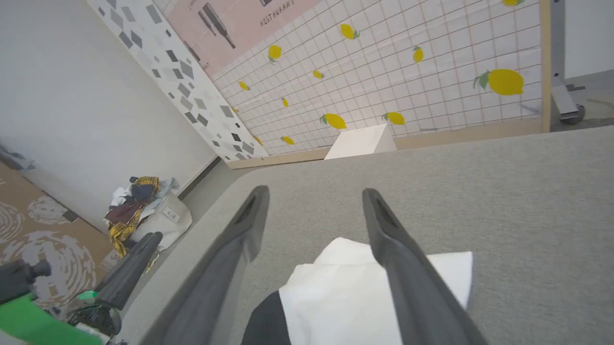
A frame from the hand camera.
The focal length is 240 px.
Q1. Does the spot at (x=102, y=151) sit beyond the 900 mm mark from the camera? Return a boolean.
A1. true

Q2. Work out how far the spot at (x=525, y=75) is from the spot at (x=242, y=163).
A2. about 155.7 cm

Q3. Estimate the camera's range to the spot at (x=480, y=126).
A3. about 77.1 cm

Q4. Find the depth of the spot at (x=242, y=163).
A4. about 174.0 cm

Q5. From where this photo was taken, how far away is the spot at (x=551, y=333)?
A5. about 15.2 cm

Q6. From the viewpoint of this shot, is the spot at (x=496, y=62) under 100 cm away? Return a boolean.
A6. true

